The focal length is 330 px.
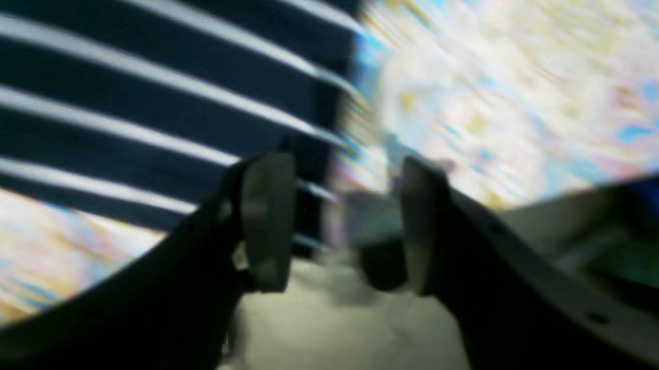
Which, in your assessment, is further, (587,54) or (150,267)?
(587,54)

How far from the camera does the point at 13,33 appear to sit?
137 millimetres

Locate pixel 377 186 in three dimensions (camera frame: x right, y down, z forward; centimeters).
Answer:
(2.5, 0.1, 17.0)

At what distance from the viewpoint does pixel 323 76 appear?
0.16m

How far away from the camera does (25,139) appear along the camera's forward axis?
5.58 inches

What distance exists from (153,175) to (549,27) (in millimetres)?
221

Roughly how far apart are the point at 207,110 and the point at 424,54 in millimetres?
111

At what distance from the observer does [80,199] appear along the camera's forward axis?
0.15 m

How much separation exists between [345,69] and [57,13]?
121mm

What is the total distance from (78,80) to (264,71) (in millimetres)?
77

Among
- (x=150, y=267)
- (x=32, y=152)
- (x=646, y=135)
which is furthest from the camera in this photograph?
(x=646, y=135)

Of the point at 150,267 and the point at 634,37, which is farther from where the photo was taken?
the point at 634,37

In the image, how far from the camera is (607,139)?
192 millimetres

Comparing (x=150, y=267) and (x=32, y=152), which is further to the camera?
(x=32, y=152)

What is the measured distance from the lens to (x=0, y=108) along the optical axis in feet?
0.46

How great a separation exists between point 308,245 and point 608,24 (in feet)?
0.71

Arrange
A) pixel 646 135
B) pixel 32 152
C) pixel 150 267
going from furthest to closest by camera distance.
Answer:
1. pixel 646 135
2. pixel 32 152
3. pixel 150 267

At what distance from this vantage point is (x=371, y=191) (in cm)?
16.9

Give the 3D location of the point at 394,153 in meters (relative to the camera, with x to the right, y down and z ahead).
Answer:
(0.034, -0.016, 0.170)

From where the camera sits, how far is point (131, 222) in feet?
0.50

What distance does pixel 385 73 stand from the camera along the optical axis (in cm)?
16.5

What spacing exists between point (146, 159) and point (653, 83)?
292mm

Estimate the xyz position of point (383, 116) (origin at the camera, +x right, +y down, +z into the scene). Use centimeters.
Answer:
(2.8, -3.5, 16.7)
